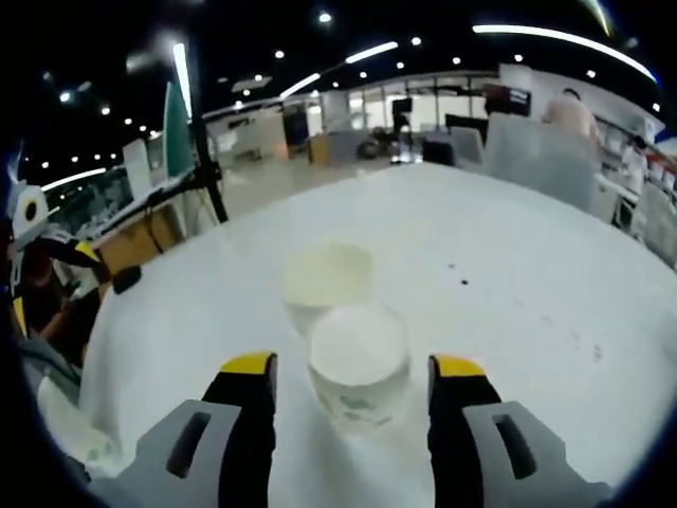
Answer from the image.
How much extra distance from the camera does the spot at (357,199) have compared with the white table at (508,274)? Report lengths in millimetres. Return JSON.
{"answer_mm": 279}
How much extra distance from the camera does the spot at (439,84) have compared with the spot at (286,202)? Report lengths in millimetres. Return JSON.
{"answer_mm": 3098}
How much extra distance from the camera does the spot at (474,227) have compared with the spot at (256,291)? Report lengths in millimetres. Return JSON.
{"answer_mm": 89}
